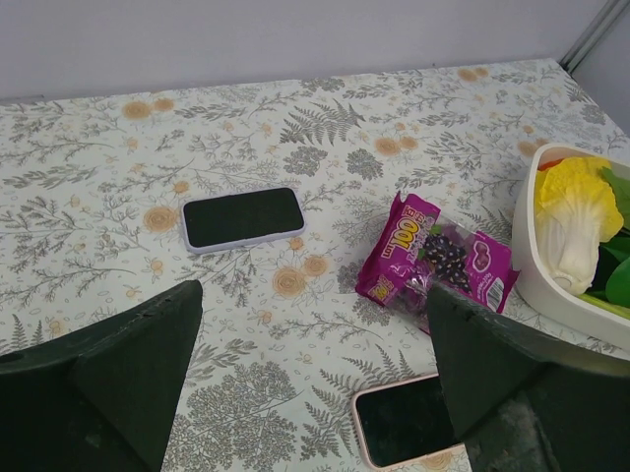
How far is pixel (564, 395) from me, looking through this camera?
6.6 centimeters

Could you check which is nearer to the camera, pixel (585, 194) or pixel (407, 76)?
pixel (585, 194)

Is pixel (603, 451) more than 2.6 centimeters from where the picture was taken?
yes

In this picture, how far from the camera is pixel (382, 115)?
65.1 centimeters

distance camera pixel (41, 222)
45.7 centimeters

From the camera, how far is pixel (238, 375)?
40.2 centimeters

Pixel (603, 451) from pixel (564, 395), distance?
0.9 centimeters

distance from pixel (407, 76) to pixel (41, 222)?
63.6 centimeters

